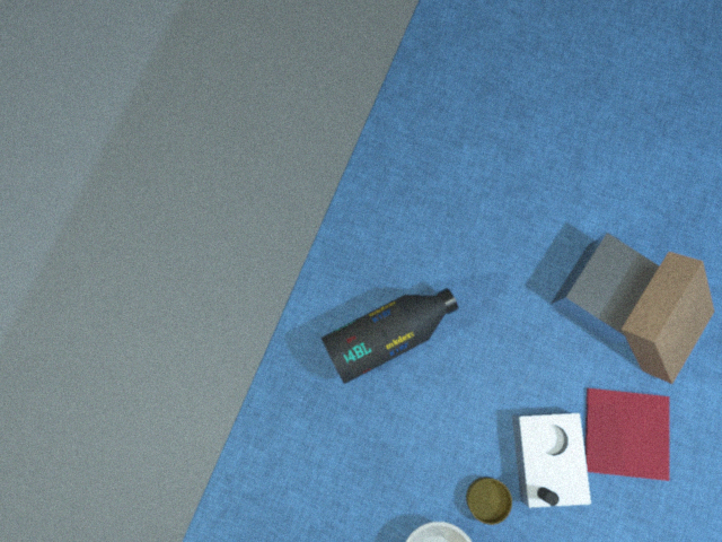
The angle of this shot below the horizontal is 79 deg.
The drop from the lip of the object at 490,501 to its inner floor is 16 mm.
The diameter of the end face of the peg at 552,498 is 15 mm.
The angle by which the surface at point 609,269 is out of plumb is 90 deg.
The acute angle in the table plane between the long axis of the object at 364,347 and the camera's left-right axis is 27 deg.
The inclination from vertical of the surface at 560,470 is 90 deg.
